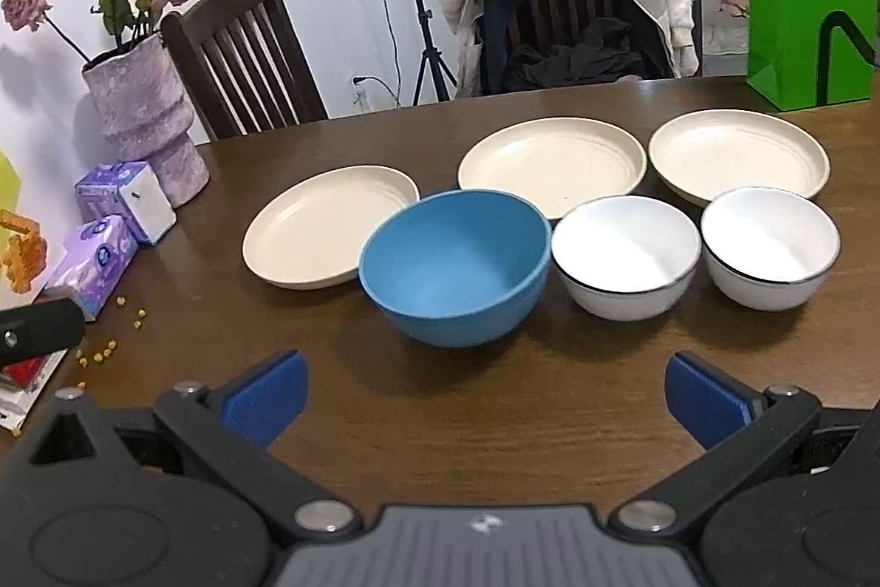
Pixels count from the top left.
> To grab the green bag at (813, 3), should the gripper move toward the left or right side of the image?
Right
> Between saying the green bag at (813, 3) is on the photo's right and saying it is on the photo's left, which is the mistake, the second or the first?
The second
